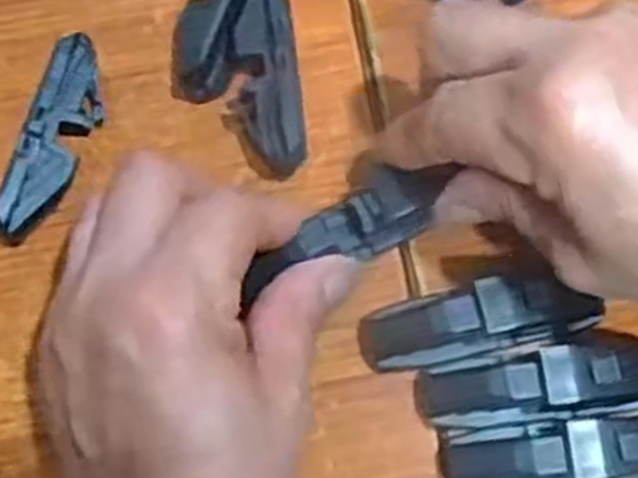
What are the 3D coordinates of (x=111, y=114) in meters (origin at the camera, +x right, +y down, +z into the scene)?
(-0.074, -0.044, 0.375)

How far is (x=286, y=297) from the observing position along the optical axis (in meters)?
0.325

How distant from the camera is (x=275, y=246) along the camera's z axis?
32.5cm

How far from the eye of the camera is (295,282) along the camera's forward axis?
1.080 feet

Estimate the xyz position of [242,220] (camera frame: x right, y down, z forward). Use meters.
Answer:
(-0.022, -0.005, 0.302)

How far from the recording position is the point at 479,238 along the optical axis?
0.356 meters

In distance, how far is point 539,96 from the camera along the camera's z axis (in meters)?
0.263

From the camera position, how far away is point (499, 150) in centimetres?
28.1

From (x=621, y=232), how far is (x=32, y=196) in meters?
0.191

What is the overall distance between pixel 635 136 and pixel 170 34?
0.619 feet

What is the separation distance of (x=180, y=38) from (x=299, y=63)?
0.044 meters

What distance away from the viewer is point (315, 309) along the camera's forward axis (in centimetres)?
32.8

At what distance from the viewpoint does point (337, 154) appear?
0.367 metres

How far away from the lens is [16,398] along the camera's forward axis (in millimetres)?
349

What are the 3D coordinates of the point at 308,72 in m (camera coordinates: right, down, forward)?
(-0.004, -0.059, 0.376)

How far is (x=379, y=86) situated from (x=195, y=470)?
0.518 feet

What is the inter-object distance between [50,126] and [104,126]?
2.2cm

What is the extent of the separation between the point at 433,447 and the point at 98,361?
114 millimetres
